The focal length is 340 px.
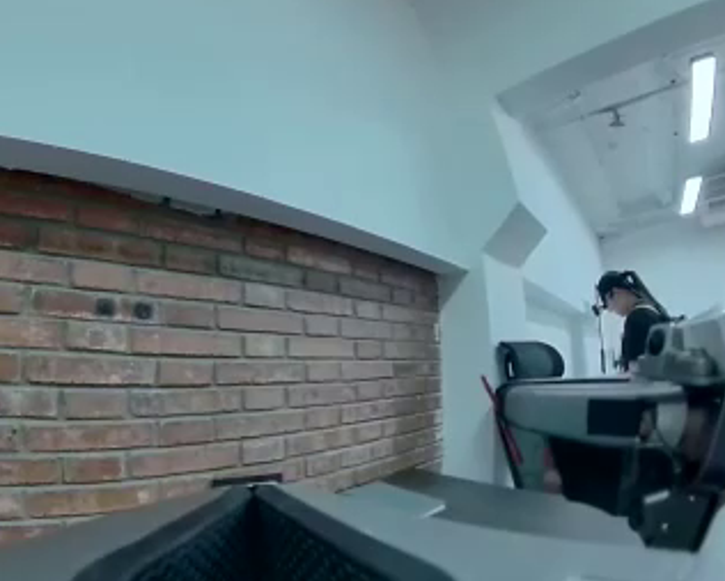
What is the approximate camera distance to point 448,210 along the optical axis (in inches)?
48.02

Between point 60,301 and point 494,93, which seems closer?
point 60,301

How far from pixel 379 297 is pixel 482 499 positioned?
0.601 m

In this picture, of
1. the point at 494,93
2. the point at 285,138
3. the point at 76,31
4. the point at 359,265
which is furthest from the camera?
the point at 494,93

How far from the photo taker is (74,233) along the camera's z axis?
45.1 centimetres

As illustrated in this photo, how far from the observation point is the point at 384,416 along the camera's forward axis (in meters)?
0.991

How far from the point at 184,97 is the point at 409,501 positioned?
3.158ft

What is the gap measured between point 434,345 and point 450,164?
665mm

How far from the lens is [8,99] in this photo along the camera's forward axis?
0.952ft

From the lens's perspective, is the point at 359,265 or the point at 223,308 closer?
the point at 223,308

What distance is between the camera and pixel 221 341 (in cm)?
64.4

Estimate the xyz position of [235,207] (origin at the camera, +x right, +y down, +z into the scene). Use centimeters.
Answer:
(-24.6, -17.0, 65.2)

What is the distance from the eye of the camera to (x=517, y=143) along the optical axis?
4.657 ft

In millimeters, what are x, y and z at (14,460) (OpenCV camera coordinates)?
(-506, 271, 313)

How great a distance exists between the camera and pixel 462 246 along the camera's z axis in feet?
4.097

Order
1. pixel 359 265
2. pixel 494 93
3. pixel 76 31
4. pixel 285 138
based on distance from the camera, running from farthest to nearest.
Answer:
pixel 494 93 > pixel 359 265 > pixel 285 138 > pixel 76 31

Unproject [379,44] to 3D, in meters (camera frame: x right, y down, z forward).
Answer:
(0.115, -0.885, 1.164)

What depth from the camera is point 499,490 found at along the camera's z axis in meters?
0.850

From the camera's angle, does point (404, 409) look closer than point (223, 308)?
No

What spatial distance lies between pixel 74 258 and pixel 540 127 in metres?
3.744

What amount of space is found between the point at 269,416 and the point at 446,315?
77.9 centimetres

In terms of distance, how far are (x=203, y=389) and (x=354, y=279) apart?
529 mm

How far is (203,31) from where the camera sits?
0.587 metres
